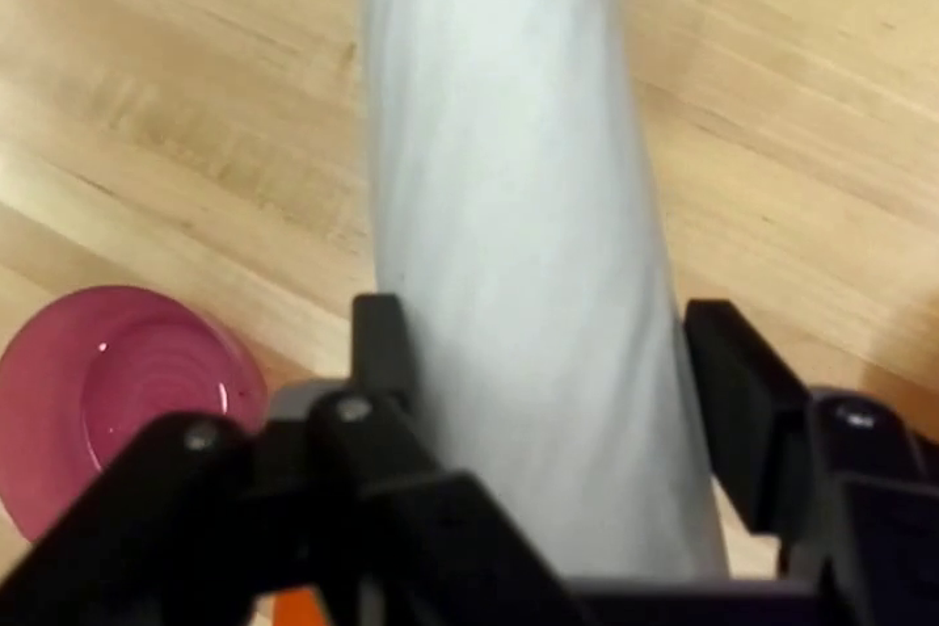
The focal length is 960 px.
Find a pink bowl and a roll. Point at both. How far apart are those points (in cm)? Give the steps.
Pink bowl: at (113, 361), depth: about 41.6 cm
Roll: at (521, 259), depth: about 14.9 cm
Gap in the image plane: about 14.3 cm
Depth gap = 41.6 - 14.9 = 26.7 cm
Distance = sqrt(gap in the image plane^2 + depth gap^2) = sqrt(14.3^2 + 26.7^2) = 30.3 cm
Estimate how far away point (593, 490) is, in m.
0.136
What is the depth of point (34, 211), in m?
0.438
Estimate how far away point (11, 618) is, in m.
0.087
